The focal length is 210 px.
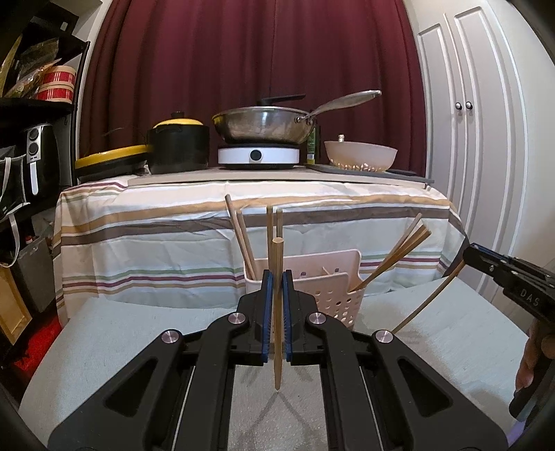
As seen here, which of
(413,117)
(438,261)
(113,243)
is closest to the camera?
(113,243)

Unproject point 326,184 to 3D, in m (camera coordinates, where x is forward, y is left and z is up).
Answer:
(0.510, -0.119, 0.099)

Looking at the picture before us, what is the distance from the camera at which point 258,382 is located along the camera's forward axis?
0.243 m

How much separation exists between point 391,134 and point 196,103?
943mm

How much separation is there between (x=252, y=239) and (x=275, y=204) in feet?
0.294

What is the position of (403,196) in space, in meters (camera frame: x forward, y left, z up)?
(0.483, -0.326, 0.072)

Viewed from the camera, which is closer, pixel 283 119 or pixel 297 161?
pixel 283 119

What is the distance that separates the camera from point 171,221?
0.435m

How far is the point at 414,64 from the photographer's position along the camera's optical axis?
0.676 metres

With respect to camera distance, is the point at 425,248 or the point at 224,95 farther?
the point at 224,95

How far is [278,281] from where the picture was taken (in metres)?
0.118

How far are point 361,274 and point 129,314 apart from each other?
0.564 m

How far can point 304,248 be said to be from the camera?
19.11 inches

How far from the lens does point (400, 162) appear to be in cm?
86.3

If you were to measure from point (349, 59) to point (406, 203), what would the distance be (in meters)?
0.820

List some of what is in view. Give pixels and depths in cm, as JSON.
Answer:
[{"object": "pale bowl", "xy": [360, 156], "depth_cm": 52.7}, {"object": "wok", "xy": [263, 128], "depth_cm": 50.9}, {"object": "yellow lid", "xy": [178, 122], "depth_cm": 52.7}, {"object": "grey tabletop", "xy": [138, 333], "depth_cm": 29.8}, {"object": "pale perforated utensil basket", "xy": [334, 301], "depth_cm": 29.0}, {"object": "striped-cloth table", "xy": [173, 222], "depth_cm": 43.6}]

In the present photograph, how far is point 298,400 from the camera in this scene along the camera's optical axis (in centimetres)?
21.4

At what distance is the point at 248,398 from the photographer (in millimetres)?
217
